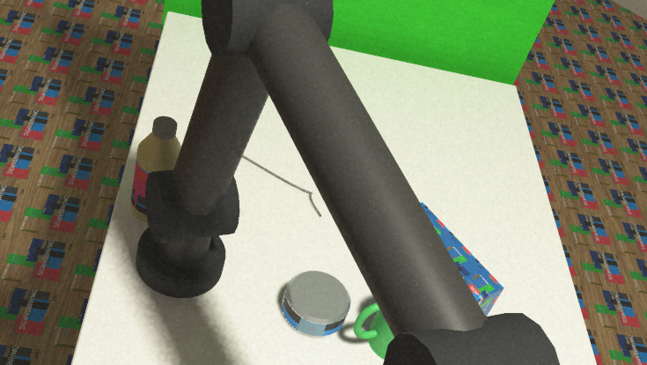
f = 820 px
Along the camera's viewing axis, pixel (195, 59) is 139 cm out.
Measured in 3D, the distance from pixel (195, 59) to pixel (308, 319) is 57 cm.
The estimated distance from pixel (448, 127) to the can at pixel (315, 303) is 53 cm.
The Euclidean distance from pixel (311, 284) to pixel (444, 308) measures 50 cm.
Checking pixel (448, 127) against the can at pixel (315, 303), the farther from the camera turns out to be pixel (448, 127).
From the viewpoint of this photo, pixel (444, 308) is 56 cm away.
In the depth comparison of pixel (311, 284) and pixel (96, 55), the closer one is pixel (311, 284).
